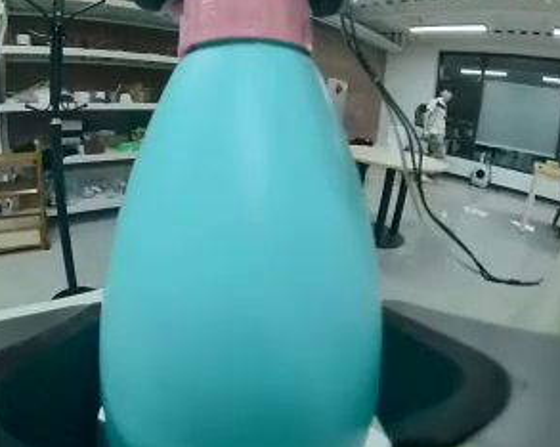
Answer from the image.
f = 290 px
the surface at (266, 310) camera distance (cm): 4.6
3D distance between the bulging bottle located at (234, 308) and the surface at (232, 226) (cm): 1.3
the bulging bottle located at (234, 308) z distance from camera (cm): 4.5
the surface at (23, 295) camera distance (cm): 125.6
